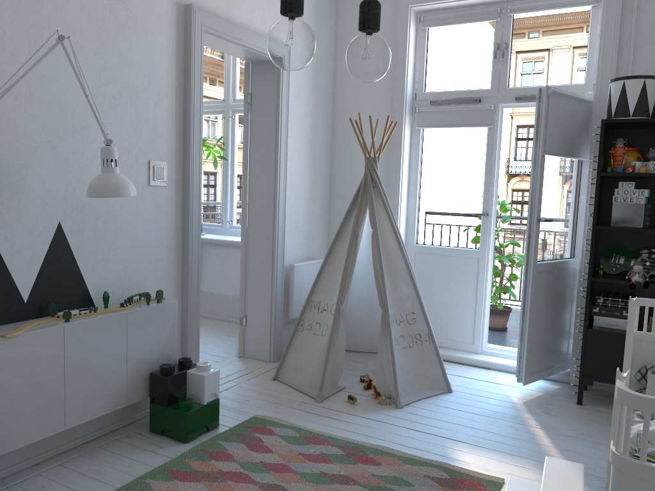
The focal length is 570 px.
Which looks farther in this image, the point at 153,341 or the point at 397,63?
the point at 397,63

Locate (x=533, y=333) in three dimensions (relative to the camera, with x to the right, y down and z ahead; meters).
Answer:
(1.28, 0.52, 3.51)

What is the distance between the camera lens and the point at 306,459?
8.36ft

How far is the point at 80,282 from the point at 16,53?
3.26ft

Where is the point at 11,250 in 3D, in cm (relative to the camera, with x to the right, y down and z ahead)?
(-128, 0, 230)

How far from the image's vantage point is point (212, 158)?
5.59m

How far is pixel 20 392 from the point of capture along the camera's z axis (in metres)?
2.20

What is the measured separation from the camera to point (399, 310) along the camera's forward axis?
11.5 feet

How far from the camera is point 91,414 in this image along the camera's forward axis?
98.3 inches

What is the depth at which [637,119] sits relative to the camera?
3130 mm

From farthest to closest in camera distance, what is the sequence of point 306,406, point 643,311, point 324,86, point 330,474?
point 324,86 → point 643,311 → point 306,406 → point 330,474

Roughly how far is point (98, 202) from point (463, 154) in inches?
102

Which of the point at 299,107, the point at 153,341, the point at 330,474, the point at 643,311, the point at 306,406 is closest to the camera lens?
the point at 330,474

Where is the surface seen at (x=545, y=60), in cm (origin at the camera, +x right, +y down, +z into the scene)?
(147, -128, 383)

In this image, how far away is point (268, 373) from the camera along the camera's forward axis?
3.75 meters

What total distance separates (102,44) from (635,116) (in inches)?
111

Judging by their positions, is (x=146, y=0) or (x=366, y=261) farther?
(x=366, y=261)

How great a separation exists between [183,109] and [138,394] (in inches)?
59.2

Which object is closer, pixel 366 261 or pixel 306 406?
pixel 306 406

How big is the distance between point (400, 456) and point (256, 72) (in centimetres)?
261

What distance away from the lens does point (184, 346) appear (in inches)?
126

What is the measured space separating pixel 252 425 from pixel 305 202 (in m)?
1.86

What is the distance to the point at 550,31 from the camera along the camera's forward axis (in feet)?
12.5
